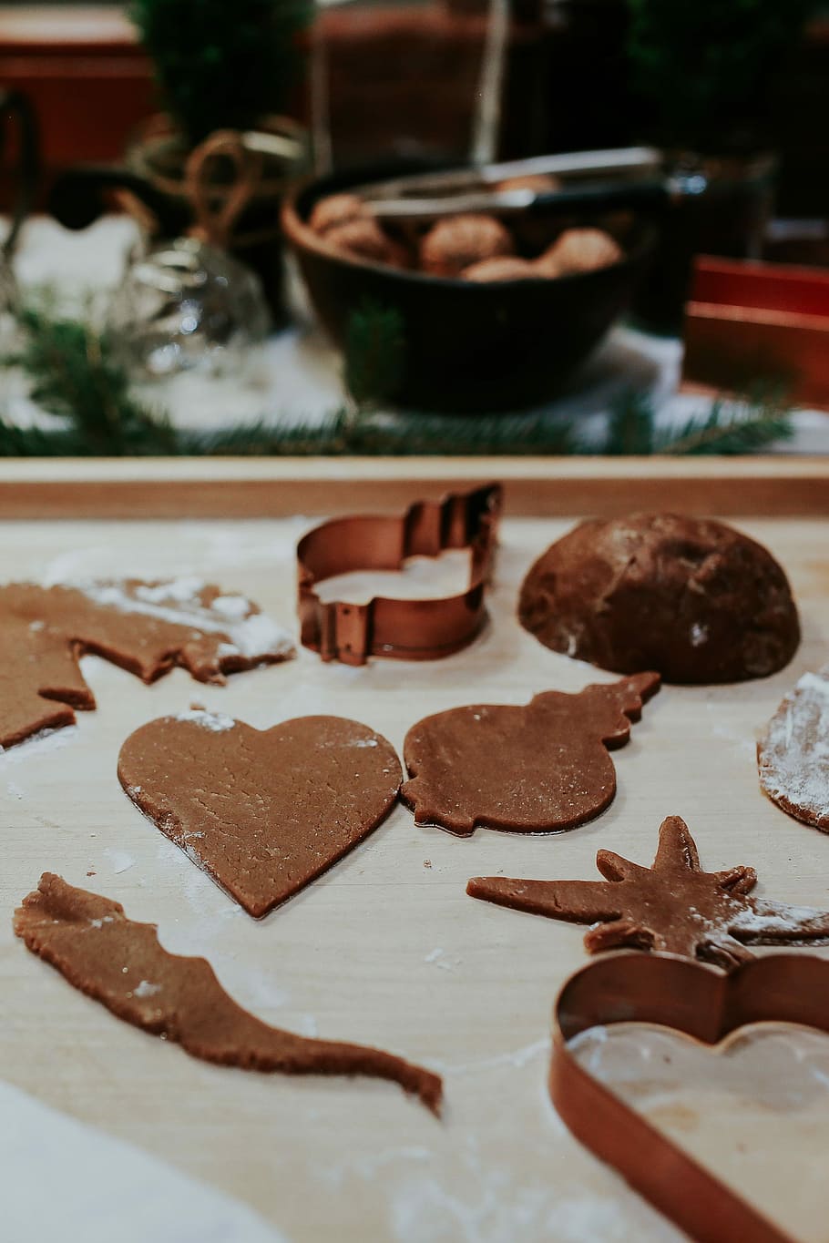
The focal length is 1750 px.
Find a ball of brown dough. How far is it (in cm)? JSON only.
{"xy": [662, 600], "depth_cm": 63.3}
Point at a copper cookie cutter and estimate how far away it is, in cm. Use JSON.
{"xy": [392, 554], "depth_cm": 70.3}
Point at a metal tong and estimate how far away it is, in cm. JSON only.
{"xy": [573, 167], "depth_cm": 86.0}
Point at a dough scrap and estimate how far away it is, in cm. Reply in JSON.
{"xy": [181, 992], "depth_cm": 51.7}
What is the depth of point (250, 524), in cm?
72.3
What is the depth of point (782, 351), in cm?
80.2
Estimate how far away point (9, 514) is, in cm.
71.8
